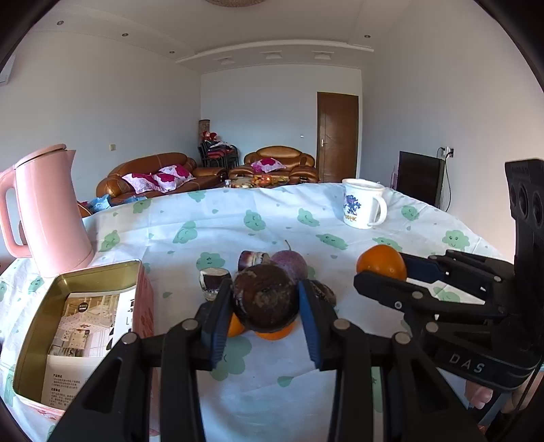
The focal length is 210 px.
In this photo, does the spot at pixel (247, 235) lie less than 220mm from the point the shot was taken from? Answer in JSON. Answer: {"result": false}
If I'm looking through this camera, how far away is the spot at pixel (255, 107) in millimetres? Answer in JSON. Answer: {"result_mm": 3810}
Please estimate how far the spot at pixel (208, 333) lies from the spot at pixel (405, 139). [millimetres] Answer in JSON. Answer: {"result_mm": 3056}
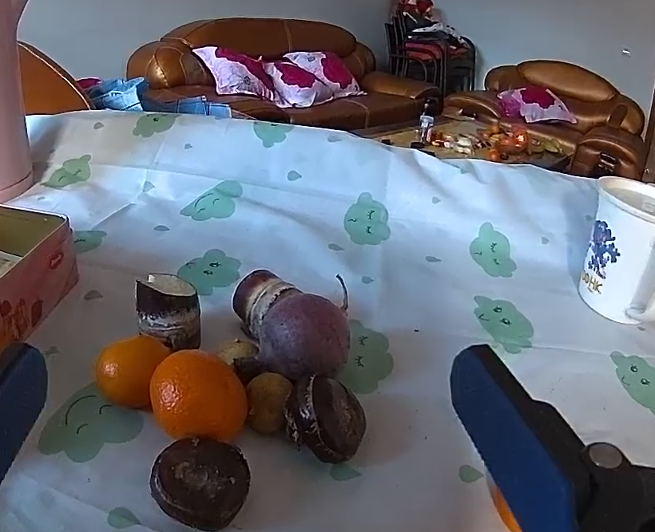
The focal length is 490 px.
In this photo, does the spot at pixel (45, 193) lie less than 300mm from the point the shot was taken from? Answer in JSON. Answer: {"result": false}
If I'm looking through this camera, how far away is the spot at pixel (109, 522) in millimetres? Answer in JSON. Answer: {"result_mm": 170}
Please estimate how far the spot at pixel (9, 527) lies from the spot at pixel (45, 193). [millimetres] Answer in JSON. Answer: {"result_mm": 369}
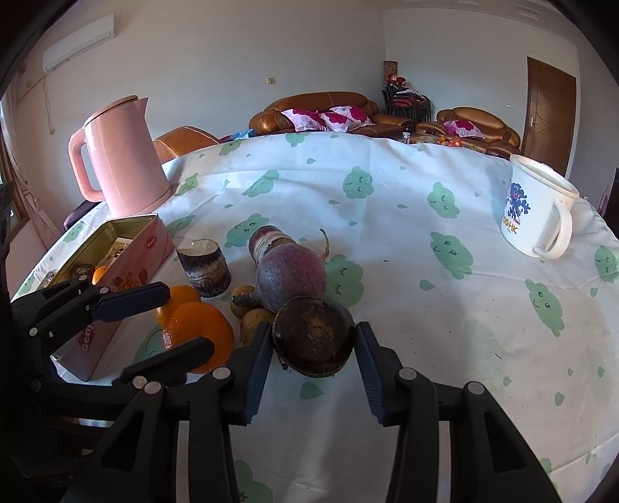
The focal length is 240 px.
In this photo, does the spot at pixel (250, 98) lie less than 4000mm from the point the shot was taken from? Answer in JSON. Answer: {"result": true}
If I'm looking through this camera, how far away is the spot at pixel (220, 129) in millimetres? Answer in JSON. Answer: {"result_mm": 2140}
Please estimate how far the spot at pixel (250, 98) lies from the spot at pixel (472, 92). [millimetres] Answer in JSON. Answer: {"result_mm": 3272}
